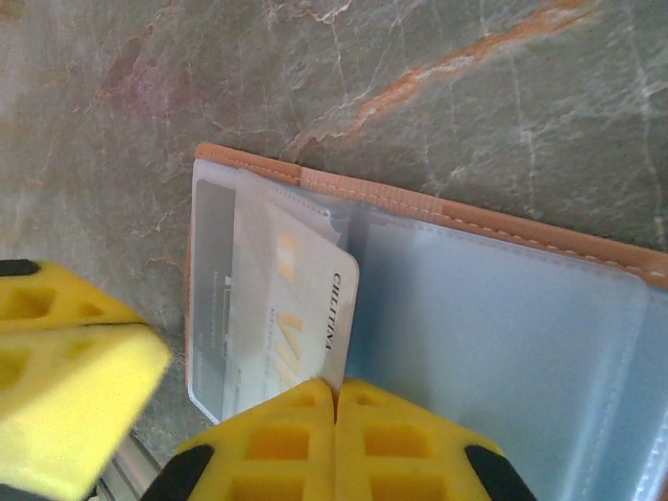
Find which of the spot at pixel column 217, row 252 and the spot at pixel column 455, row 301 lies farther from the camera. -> The spot at pixel column 217, row 252
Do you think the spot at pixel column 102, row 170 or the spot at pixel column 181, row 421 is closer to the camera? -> The spot at pixel column 181, row 421
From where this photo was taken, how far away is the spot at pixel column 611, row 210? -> 0.070 m
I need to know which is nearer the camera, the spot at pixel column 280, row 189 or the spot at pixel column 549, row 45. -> The spot at pixel column 549, row 45
